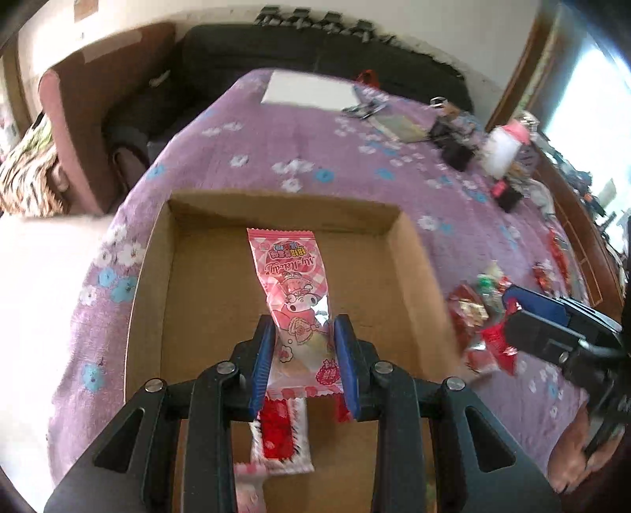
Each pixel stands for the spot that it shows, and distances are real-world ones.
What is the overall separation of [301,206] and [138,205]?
0.156 meters

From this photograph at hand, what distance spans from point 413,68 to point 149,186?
60.00 inches

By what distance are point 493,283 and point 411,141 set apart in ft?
0.938

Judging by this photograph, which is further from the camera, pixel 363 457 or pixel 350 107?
pixel 350 107

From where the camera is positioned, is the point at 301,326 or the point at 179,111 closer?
the point at 301,326

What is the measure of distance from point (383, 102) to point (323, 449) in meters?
0.597

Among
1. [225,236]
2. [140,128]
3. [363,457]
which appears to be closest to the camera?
[363,457]

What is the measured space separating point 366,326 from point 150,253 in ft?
0.537

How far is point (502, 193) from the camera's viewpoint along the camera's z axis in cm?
32.0

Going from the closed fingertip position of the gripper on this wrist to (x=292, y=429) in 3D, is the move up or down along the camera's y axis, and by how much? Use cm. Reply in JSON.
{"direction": "down", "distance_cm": 6.7}

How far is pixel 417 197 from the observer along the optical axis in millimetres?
278

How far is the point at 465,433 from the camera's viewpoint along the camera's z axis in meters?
0.043

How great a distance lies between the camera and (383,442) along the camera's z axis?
0.159 ft

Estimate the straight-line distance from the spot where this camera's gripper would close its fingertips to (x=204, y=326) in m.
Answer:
0.072

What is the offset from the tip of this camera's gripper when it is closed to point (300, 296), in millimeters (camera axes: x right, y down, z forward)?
(-2, -14, 0)

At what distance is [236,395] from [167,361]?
0.321ft

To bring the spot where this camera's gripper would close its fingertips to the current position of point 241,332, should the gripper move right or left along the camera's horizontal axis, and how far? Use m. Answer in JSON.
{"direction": "left", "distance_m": 0.042}

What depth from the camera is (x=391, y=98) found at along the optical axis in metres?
0.475

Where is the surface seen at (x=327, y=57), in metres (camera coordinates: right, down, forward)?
(0.128, -1.078, 0.969)

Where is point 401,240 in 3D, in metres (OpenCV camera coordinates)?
(0.088, -0.017, 0.206)

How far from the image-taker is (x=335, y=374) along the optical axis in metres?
0.111

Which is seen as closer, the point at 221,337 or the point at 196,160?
the point at 221,337

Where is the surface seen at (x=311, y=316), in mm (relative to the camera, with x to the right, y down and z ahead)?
(4, 30, 125)

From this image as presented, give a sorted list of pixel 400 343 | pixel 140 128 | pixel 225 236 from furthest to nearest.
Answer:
pixel 140 128, pixel 225 236, pixel 400 343

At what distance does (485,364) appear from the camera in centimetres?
16.0

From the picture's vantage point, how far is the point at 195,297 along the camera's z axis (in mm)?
162

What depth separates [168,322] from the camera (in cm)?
14.8
